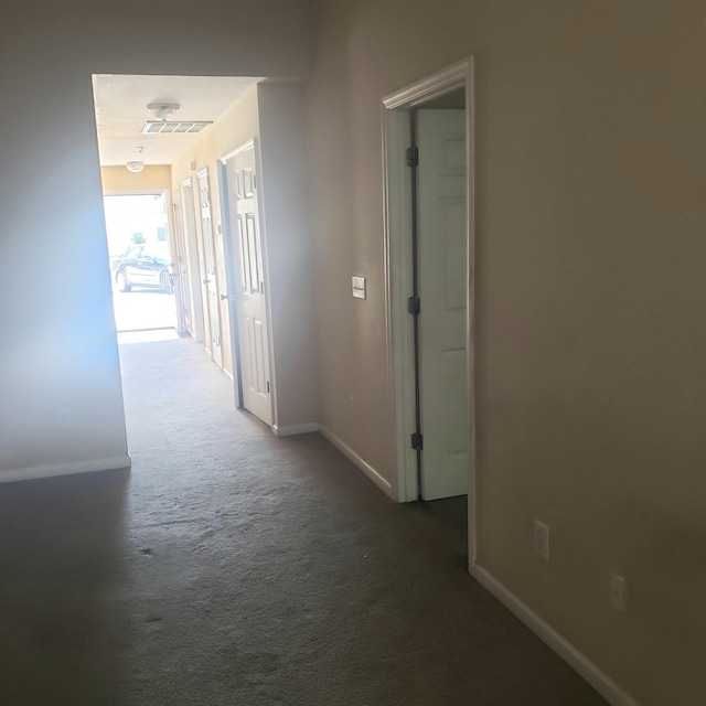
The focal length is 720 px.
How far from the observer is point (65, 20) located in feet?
13.5

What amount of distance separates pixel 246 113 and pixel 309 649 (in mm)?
3876

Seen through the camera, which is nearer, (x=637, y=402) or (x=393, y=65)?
(x=637, y=402)

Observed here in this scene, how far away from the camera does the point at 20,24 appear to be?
4059 mm

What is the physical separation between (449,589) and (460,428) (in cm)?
110

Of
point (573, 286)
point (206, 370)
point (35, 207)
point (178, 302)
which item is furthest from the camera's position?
point (178, 302)

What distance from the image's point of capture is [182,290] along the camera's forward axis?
34.6ft

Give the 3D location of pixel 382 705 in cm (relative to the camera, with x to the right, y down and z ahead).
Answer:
(9, 112, 229)

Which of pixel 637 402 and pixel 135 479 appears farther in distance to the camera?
pixel 135 479

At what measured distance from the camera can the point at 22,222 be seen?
4.29 m

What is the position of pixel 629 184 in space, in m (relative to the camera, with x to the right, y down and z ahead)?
(0.76, -0.47, 1.98)

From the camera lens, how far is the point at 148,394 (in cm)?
672

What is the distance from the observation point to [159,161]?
9617mm

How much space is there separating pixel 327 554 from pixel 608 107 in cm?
225

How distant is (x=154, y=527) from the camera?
12.2 ft

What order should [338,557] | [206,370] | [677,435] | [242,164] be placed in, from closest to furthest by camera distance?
[677,435] → [338,557] → [242,164] → [206,370]

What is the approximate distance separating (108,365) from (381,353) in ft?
5.99

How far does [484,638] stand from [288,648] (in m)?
0.72

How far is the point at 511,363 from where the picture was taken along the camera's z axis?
8.70 feet

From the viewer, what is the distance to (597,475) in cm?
223

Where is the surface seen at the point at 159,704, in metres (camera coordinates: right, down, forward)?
(-0.63, 1.14, 2.33)

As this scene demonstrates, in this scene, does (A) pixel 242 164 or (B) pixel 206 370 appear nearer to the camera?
(A) pixel 242 164

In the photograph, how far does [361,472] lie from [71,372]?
1941 millimetres
